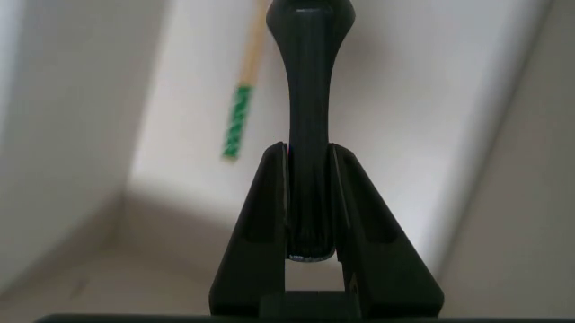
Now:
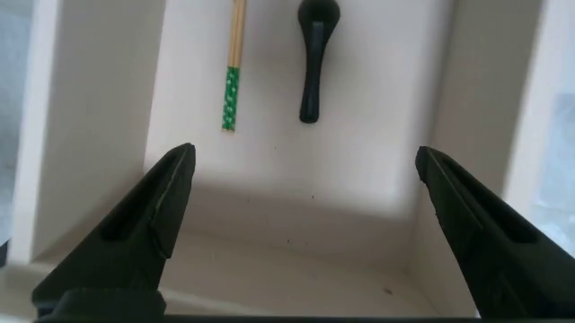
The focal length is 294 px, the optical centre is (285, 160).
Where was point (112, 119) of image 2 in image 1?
[93, 143]
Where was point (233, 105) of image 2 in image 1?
[240, 128]
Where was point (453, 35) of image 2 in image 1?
[519, 83]
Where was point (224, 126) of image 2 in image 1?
[226, 154]
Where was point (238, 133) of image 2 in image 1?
[242, 160]
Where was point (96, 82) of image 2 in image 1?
[72, 104]
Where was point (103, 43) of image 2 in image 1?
[84, 55]
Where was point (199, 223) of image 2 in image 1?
[187, 258]
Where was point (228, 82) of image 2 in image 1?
[236, 103]
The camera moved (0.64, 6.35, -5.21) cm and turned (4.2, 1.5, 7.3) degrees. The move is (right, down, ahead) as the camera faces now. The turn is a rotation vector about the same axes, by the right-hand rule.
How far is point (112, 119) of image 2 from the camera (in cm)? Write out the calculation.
In image 1: (93, 143)
Lens distortion: small
Without the rotation = (93, 143) rotated by (-4.2, -1.5, -7.3) degrees = (82, 190)
Parallax in y = 190 - 119 = 71 px
Pixels from centre = 190 - 160 = 30 px
Depth = (focal length × move down - pixels from centre × move ahead) / parallax = (294 × 6.35 - 30 × (-5.21)) / 71 = (1866.9 - (-156.3)) / 71 = 2023.2 / 71 = 28.5 cm
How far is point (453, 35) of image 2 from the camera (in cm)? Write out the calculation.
In image 1: (519, 83)
Lens distortion: small
Without the rotation = (519, 83) rotated by (-4.2, -1.5, -7.3) degrees = (493, 80)
Parallax in y = 80 - 35 = 45 px
Pixels from centre = 80 - 160 = -80 px
Depth = (focal length × move down - pixels from centre × move ahead) / parallax = (294 × 6.35 - (-80) × (-5.21)) / 45 = (1866.9 - 416.8) / 45 = 1450.1 / 45 = 32.2 cm
